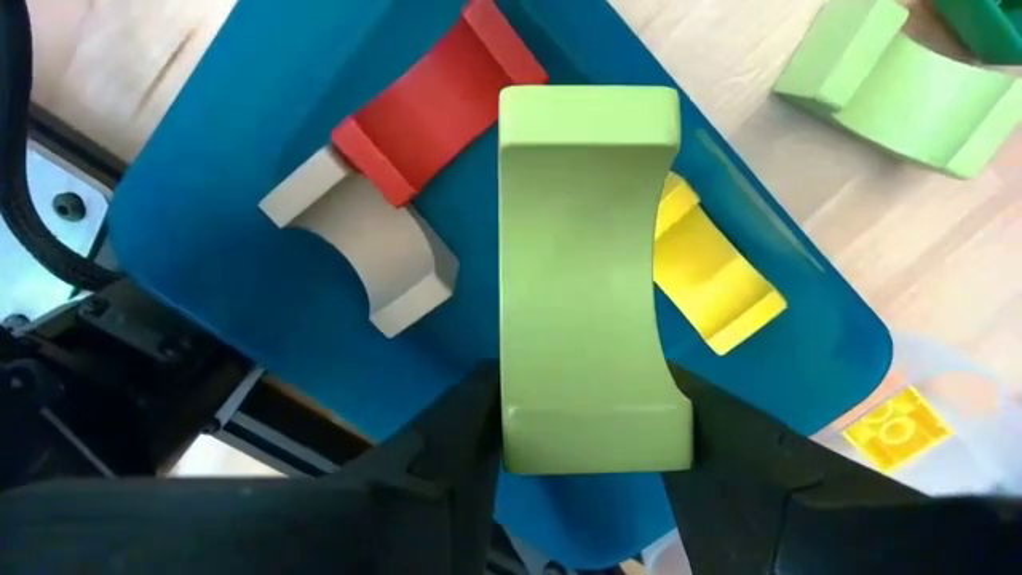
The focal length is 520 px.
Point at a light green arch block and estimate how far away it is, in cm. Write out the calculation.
Pixel: (583, 288)
Opposite edges: (585, 87), (598, 474)
Apparent size = sqrt((598 - 585)^2 + (474 - 87)^2) = 387 px
Real size: about 6.0 cm
Distance = focal length * real size / apparent size = 520 * 6.0 / 387 = 8.1 cm
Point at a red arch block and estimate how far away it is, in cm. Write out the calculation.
Pixel: (431, 111)
Opposite edges: (361, 171), (514, 36)
Apparent size = sqrt((514 - 361)^2 + (171 - 36)^2) = 204 px
Real size: about 6.0 cm
Distance = focal length * real size / apparent size = 520 * 6.0 / 204 = 15.3 cm
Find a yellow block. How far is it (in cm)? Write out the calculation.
Pixel: (713, 273)
Opposite edges: (666, 293), (728, 241)
Apparent size = sqrt((728 - 666)^2 + (293 - 241)^2) = 81 px
Real size: about 2.7 cm
Distance = focal length * real size / apparent size = 520 * 2.7 / 81 = 17.3 cm
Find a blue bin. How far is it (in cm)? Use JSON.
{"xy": [240, 224], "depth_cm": 16.5}
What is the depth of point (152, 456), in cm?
13.7
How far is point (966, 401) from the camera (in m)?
0.235
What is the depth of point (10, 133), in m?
0.147
